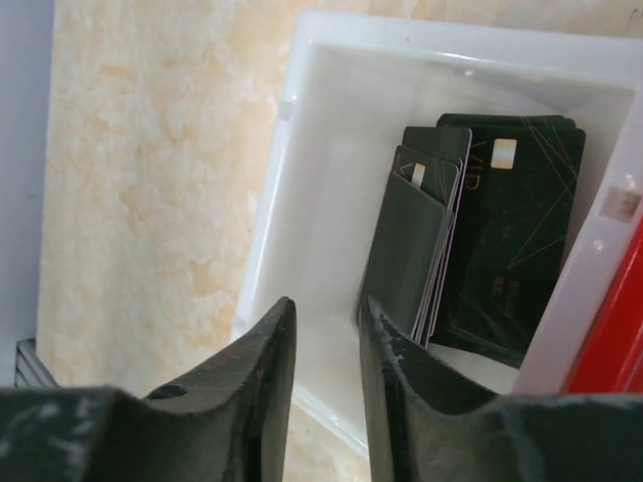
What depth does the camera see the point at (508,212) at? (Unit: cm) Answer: 16.3 cm.
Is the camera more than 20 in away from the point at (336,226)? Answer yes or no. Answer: No.
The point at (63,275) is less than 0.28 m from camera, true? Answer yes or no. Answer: No.
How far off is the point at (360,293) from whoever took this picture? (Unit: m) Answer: 0.234 m.
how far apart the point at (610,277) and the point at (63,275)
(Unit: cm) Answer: 54.9 cm.
